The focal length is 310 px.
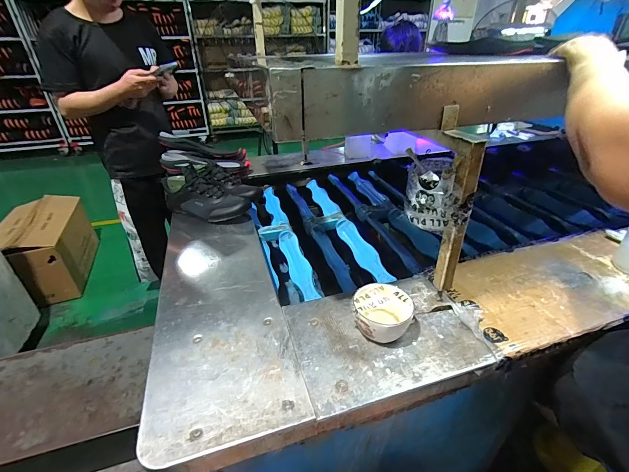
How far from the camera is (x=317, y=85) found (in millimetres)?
428

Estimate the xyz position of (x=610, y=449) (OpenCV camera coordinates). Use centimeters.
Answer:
(44.3, 31.9, 46.8)

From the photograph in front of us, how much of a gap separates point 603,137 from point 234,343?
60.2cm

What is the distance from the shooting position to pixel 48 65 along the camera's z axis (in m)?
1.16

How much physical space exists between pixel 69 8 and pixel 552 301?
5.875ft

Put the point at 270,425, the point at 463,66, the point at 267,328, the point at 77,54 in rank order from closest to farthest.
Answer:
the point at 270,425
the point at 463,66
the point at 267,328
the point at 77,54

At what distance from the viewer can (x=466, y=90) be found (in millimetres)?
498

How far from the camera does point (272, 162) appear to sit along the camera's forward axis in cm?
149.0

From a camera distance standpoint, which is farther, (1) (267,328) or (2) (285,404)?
(1) (267,328)

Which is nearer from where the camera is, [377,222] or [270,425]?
[270,425]

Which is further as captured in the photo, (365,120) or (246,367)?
(246,367)

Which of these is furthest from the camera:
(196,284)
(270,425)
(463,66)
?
(196,284)

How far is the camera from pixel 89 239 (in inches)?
83.44

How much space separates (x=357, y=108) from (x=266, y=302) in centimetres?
40.8

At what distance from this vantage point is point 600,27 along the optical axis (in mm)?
1778

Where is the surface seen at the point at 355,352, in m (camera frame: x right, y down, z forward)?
(0.070, 0.200, 0.537)

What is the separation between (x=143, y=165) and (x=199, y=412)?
1.21 m

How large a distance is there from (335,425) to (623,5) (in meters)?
2.45

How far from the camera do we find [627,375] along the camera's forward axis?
49.2 cm

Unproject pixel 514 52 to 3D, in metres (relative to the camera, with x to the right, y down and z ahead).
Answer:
(0.616, -0.566, 0.964)

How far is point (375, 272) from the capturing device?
814 millimetres

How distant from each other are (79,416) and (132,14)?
1.50 metres

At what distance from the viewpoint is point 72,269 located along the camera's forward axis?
1.76 m
